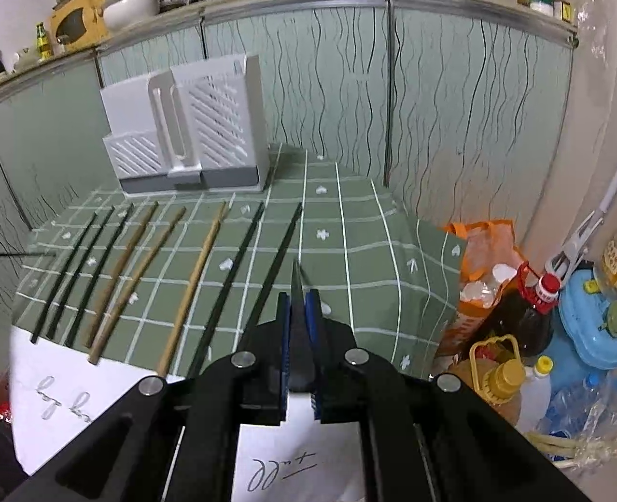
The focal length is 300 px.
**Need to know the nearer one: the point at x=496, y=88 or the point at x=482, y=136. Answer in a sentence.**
Of the point at x=496, y=88 and the point at x=482, y=136, the camera is closer to the point at x=496, y=88.

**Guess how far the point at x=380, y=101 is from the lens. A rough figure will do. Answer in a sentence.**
The camera's distance to the point at x=380, y=101 comes out to 58 centimetres.

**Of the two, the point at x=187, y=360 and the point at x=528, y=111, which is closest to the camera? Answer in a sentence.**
Looking at the point at x=187, y=360 and the point at x=528, y=111, what sits nearer the lens is the point at x=187, y=360.

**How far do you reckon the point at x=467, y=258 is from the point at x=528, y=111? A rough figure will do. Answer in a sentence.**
From the point at x=467, y=258 to the point at x=528, y=111 it is 37 centimetres.

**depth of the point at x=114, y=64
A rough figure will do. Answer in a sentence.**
The distance from the camera to the point at x=114, y=64 is 64 centimetres.

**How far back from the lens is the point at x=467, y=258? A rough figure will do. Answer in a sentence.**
The distance from the camera to the point at x=467, y=258 is 58 centimetres.

